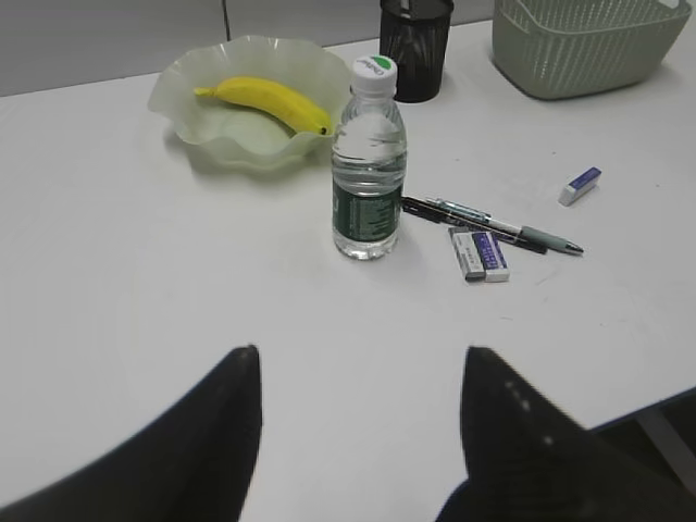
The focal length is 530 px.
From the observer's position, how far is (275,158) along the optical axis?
523 millimetres

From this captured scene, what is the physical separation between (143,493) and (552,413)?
0.206ft

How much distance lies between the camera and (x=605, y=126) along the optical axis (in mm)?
610

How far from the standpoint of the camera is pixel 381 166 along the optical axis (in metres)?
0.39

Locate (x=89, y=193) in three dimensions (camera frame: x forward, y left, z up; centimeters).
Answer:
(51.9, 24.9, 4.7)

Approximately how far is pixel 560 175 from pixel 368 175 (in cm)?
25.6

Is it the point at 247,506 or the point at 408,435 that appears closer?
the point at 247,506

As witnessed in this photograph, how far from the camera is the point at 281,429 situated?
364mm

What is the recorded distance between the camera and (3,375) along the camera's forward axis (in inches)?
15.20

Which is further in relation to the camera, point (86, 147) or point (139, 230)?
point (86, 147)

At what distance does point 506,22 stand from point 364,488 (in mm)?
532

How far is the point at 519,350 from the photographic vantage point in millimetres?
412

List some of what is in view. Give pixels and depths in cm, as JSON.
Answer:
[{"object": "bottle", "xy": [369, 175], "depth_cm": 39.6}]

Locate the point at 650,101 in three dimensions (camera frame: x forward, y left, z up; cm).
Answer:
(64.6, -36.2, 16.7)

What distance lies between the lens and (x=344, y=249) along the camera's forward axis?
1.528ft

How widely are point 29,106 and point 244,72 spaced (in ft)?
0.80

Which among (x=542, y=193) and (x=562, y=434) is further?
(x=542, y=193)

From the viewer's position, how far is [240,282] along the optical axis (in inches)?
17.66
